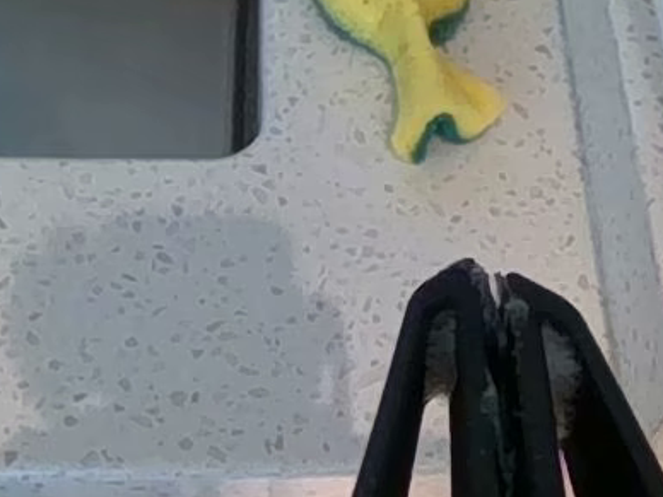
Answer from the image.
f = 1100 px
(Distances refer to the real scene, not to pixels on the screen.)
The distance separating point (426, 163) and point (357, 7) is roughly 0.06 metres.
Point (0, 202) sits 0.33 metres from the camera.
Point (662, 388) sits 0.28 metres from the camera.
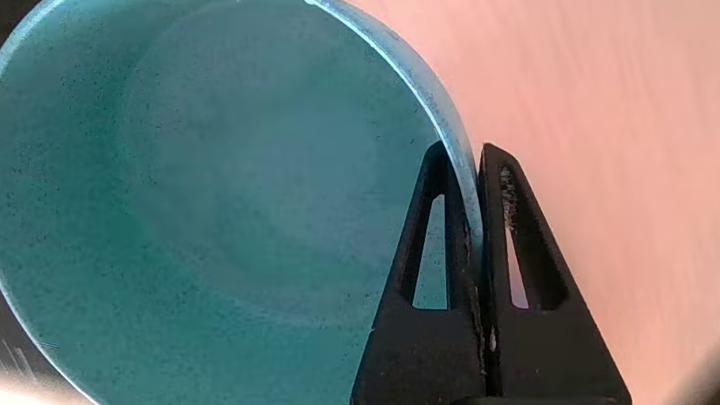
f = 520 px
The distance separating point (671, 119) and point (533, 81) is roughly 0.07 metres.
Point (494, 53) sits 0.21 metres from the camera.
Point (715, 168) sits 0.24 metres from the camera.
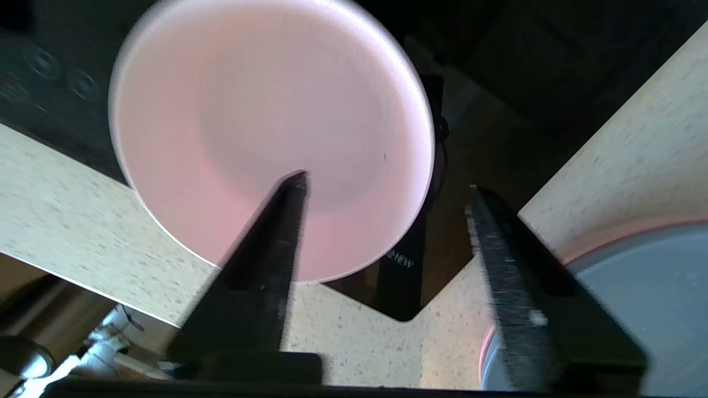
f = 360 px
The distance separating point (302, 30) and point (690, 189) is roughly 0.22 metres.
Point (678, 188) sits 0.20 metres from the camera.
Point (315, 246) sits 0.18 metres from the camera.
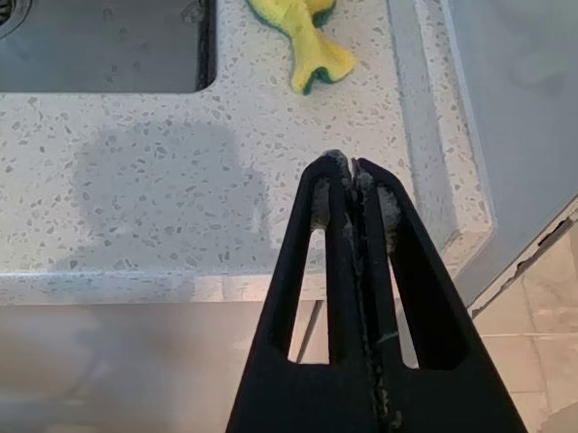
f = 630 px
The distance separating point (123, 32) and point (102, 300) is roughly 0.39 metres.
Point (123, 32) sits 0.61 metres from the camera.
Point (536, 88) sits 0.23 metres from the camera.
